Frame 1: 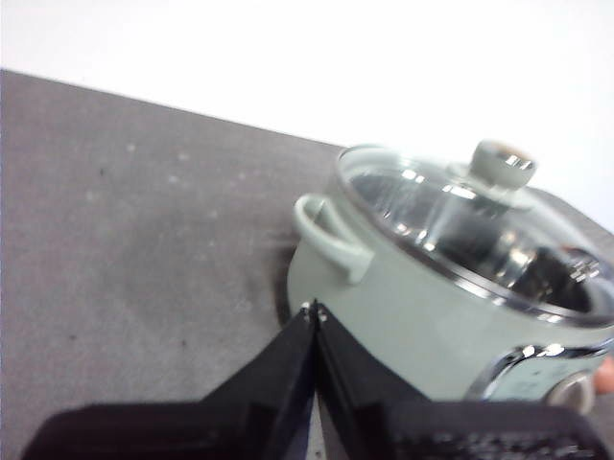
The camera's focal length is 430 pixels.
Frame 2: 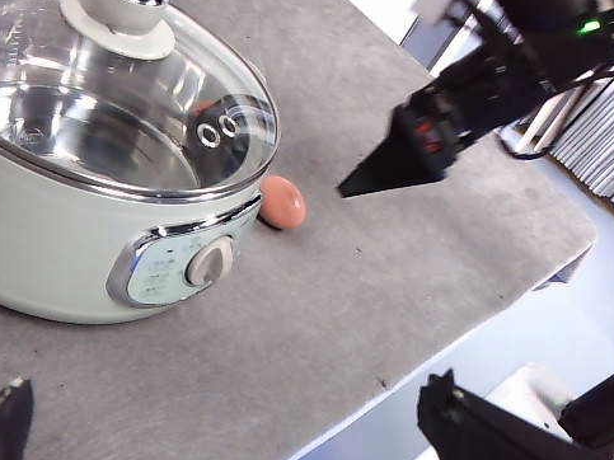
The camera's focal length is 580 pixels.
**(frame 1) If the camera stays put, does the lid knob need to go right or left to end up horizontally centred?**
left

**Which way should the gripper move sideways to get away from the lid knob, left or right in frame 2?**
right

